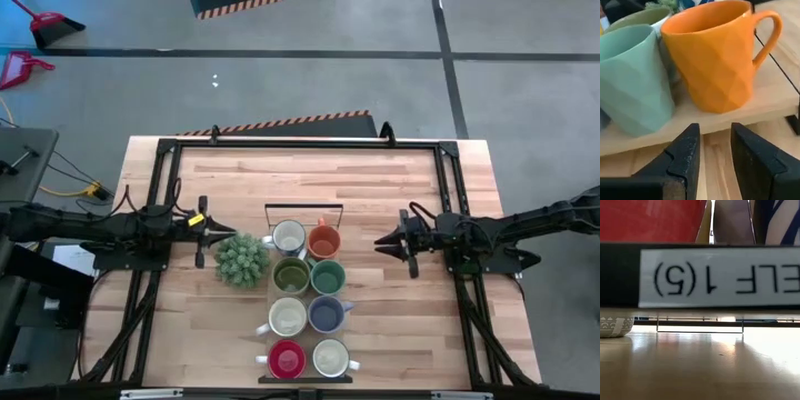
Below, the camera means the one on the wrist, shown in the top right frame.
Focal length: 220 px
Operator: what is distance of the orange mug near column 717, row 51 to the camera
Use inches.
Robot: 7.2 in.
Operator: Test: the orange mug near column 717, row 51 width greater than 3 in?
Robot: Yep.
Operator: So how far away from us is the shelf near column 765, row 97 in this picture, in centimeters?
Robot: 23.7 cm.
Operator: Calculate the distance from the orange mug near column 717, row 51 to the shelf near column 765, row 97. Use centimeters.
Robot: 8.8 cm.
